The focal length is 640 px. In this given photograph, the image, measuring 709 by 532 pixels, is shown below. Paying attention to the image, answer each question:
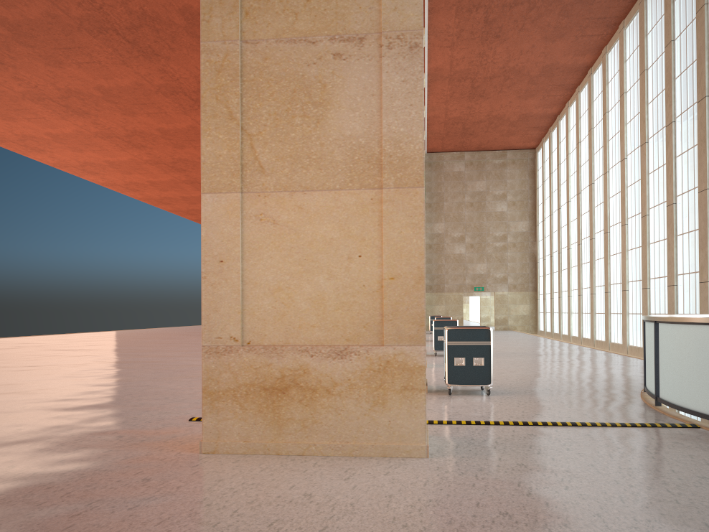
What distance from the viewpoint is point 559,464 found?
7688mm

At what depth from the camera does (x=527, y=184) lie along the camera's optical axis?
2422 inches

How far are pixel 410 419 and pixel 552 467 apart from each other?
183cm

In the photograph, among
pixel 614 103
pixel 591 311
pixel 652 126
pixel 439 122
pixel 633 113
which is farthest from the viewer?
pixel 439 122

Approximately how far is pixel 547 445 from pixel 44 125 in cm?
5403

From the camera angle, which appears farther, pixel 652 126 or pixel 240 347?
pixel 652 126

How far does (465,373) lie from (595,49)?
3111 centimetres

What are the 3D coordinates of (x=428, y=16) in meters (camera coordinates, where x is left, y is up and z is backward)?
(-3.89, 13.02, -34.18)

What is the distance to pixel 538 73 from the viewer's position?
4225 centimetres

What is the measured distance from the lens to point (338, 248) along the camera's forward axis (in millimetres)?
8471

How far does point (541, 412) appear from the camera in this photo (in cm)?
1171

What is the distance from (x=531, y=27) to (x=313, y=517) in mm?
34943

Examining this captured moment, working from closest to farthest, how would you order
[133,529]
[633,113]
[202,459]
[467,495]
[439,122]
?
1. [133,529]
2. [467,495]
3. [202,459]
4. [633,113]
5. [439,122]

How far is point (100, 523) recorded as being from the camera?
562 centimetres

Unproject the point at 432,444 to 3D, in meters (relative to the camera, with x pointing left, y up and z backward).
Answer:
(-1.11, -2.55, -8.91)

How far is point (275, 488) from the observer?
672 cm

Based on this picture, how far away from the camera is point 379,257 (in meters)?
8.41

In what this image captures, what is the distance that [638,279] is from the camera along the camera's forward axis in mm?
32241

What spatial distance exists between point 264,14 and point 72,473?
639cm

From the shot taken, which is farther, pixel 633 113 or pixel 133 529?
pixel 633 113

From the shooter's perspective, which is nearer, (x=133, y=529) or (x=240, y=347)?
(x=133, y=529)

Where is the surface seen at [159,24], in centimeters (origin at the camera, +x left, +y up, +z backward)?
(1042, 1289, -3478)

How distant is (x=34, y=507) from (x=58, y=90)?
44.7 meters
